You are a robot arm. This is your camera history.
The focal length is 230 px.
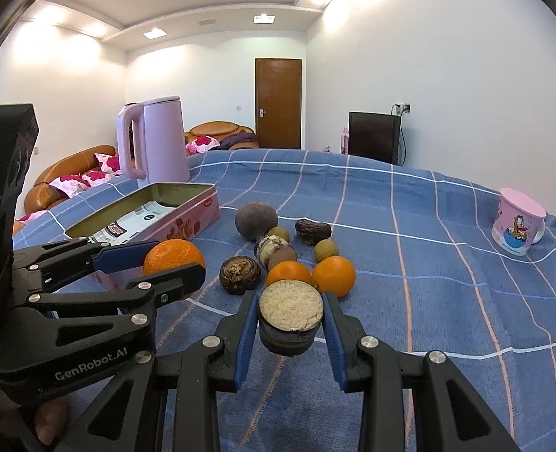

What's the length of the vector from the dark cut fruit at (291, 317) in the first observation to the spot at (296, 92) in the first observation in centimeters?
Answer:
459.7 cm
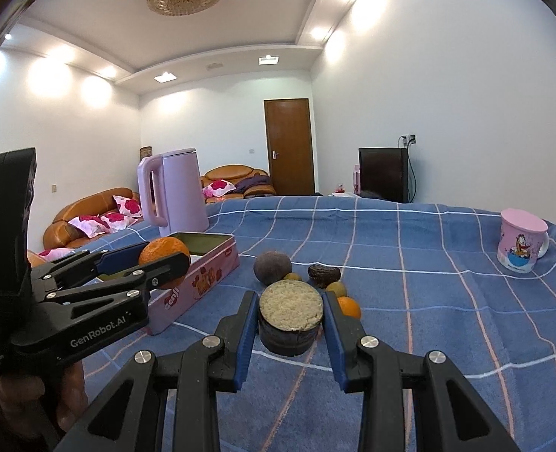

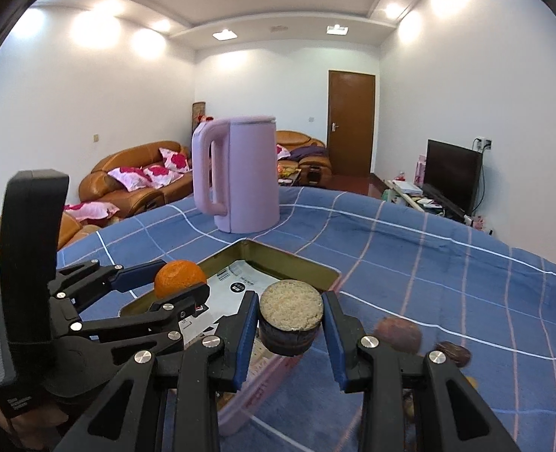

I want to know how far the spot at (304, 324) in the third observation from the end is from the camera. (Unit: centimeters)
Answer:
9.9 cm
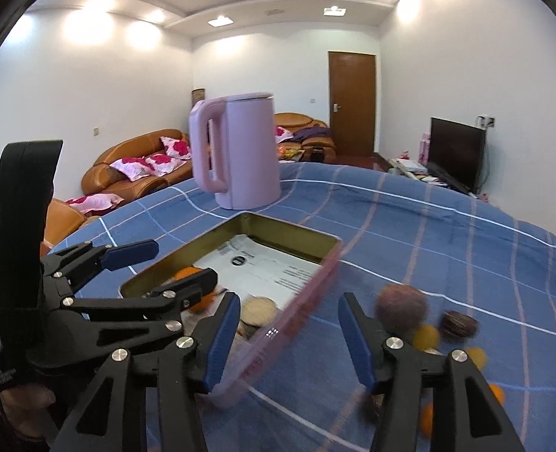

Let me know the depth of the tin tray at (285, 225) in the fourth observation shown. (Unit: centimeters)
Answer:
28.2 cm
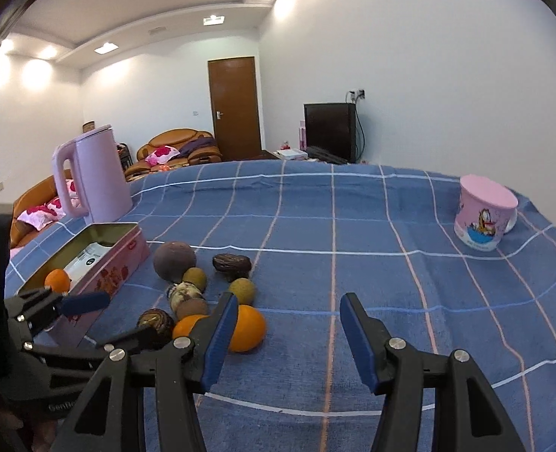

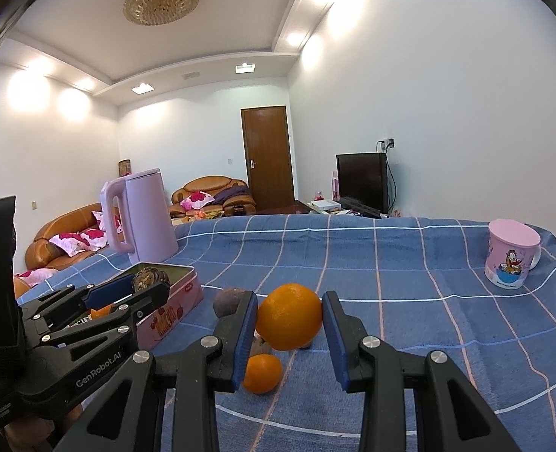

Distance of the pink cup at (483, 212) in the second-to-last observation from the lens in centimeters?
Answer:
21.5 cm
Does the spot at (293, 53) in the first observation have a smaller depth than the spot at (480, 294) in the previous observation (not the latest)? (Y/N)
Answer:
N
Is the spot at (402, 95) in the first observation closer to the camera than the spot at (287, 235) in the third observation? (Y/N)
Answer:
N
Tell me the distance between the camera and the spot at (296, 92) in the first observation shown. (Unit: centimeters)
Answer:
388.1 cm
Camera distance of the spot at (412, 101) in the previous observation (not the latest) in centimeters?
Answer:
99.3 cm
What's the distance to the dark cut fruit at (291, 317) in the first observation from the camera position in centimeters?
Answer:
10.3 cm
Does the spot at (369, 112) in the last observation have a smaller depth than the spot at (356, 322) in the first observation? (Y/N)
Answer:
N
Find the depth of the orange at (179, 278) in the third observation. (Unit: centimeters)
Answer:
16.5 cm
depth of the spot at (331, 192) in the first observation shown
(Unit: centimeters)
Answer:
40.8 cm
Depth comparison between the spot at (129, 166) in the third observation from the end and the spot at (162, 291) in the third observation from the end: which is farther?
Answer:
the spot at (129, 166) in the third observation from the end
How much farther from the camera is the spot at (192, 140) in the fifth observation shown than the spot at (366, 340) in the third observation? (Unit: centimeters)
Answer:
335.1 cm
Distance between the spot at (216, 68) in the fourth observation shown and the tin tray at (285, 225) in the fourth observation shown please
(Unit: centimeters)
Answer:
462.7 cm
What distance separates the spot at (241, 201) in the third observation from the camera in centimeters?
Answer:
41.1 cm
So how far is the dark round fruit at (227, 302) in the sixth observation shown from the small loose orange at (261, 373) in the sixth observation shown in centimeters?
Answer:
10.2 cm
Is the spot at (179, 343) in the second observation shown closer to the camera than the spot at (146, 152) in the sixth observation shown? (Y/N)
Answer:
Y
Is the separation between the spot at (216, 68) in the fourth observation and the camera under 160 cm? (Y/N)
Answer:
N
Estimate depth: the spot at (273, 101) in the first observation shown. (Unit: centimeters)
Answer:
390.2 cm
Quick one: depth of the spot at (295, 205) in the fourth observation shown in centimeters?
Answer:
42.9 cm
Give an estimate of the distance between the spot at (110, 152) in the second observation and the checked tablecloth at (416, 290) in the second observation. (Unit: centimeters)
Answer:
421.8 cm
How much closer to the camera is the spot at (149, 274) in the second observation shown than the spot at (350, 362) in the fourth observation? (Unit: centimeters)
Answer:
2.8 cm
